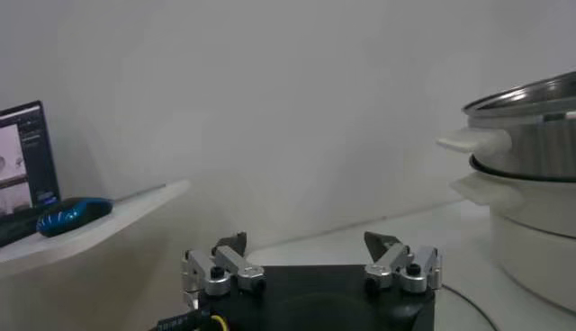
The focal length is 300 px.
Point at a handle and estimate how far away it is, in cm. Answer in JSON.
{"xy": [490, 193], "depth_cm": 31.6}
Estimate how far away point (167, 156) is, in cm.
68.0
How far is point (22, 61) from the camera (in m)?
0.67
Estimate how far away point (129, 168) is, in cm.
69.3
